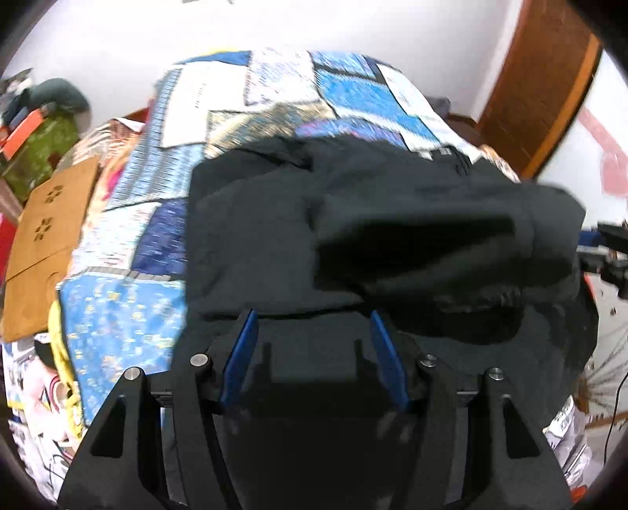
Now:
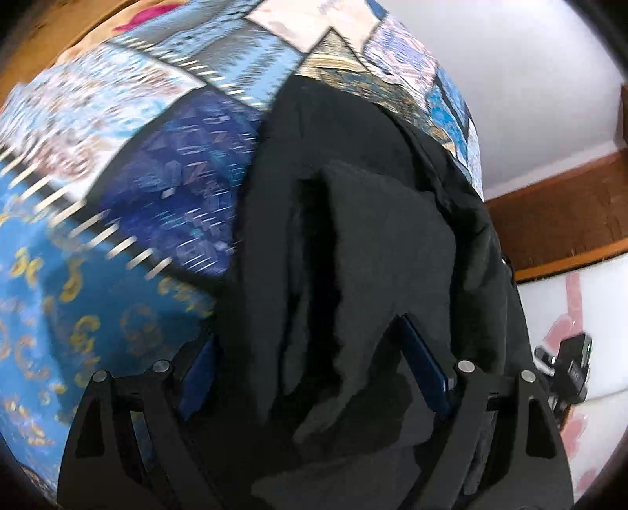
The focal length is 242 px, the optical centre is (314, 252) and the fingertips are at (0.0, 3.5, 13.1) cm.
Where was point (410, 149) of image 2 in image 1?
[255, 156]
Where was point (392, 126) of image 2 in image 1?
[242, 152]
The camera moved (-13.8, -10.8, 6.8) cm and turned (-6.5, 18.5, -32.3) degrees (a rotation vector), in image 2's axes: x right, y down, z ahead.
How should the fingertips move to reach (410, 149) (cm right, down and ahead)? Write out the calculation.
Same point in image 1: (255, 156)
Lens distortion: large, but it has little effect on this depth
Without the rotation = (255, 156) rotated by (6.5, -18.5, 32.3) degrees = (244, 68)
Shift in x = 244 - 410 = -166 px
Pixels from centre = 244 - 314 = -70 px
Depth = (focal length · move right - pixels from centre · move ahead) / shift = (242 · (-13.8) - (-70) · 6.8) / (-166) = (-3339.6 - (-476)) / (-166) = -2863.6 / (-166) = 17.3 cm
Right of the camera ≈ 7.8 cm
Down from the camera ≈ -8.4 cm
From the fingertips = (right, down, depth) - fingertips = (7.8, -8.4, 17.3) - (0.0, 3.5, 13.1) = (7.8, -11.9, 4.2) cm
Between the fingers? no
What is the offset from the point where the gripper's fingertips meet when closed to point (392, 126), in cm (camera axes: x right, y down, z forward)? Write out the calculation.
Same point in image 1: (242, 152)
Lens distortion: too large to triangulate
Estimated depth ≈ 16.1 cm
Right of the camera ≈ 6.0 cm
Down from the camera ≈ -9.7 cm
From the fingertips = (right, down, depth) - fingertips = (6.0, -9.7, 16.1) - (0.0, 3.5, 13.1) = (6.0, -13.2, 3.0) cm
Between the fingers? no
